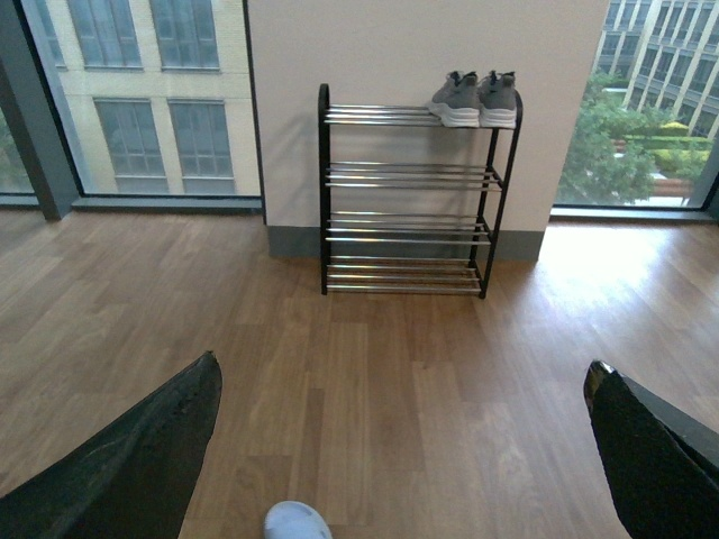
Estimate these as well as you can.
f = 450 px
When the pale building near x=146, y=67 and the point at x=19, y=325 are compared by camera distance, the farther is the pale building near x=146, y=67.
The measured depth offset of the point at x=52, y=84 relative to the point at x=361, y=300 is 1.0 ft.
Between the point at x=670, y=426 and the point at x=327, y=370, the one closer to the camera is the point at x=670, y=426.
